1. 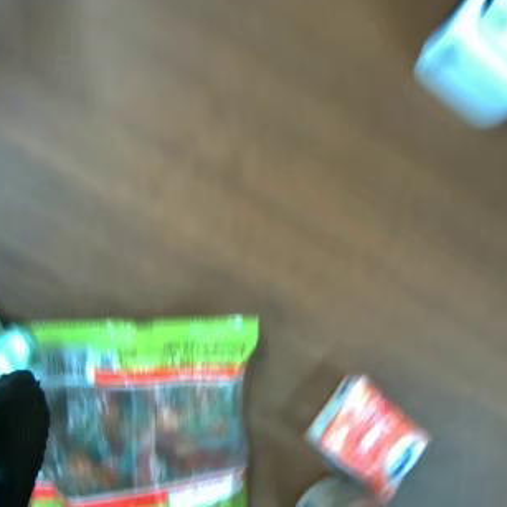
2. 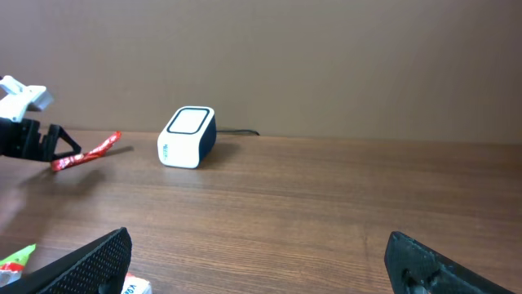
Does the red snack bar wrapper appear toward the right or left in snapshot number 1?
right
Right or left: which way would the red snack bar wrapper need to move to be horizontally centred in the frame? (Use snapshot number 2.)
right
